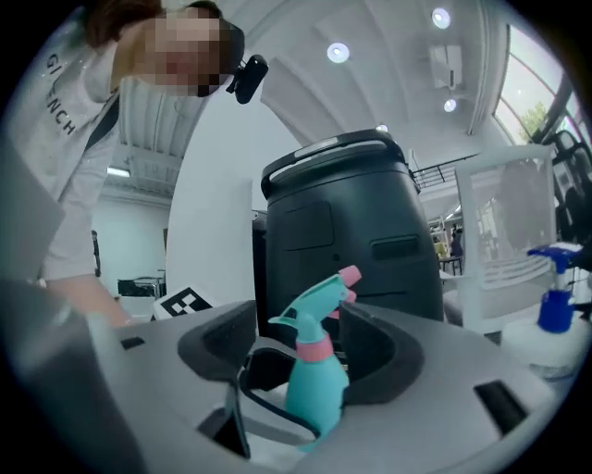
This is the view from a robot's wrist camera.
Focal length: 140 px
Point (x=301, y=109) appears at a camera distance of 346.0 cm.
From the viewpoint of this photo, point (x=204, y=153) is 34.5 cm away.
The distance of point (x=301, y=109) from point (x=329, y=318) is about 516.4 cm.
